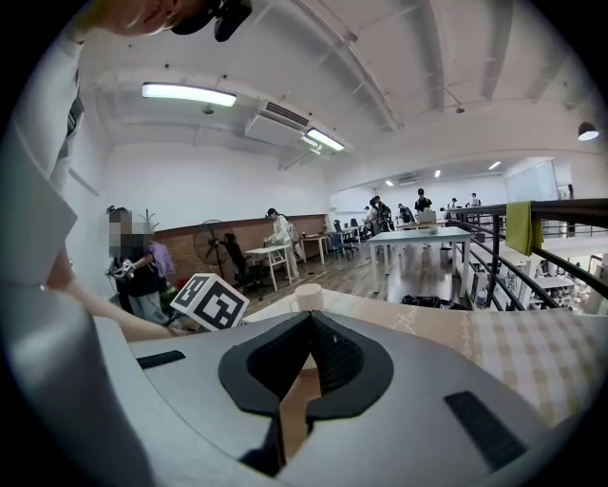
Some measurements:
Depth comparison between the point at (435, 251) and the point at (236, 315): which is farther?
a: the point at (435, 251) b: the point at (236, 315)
a
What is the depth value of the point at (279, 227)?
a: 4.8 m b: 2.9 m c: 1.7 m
b
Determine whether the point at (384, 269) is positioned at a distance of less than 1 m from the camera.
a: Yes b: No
b
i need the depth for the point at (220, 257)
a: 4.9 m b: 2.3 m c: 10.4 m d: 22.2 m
b
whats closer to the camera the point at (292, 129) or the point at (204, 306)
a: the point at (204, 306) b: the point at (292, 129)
a
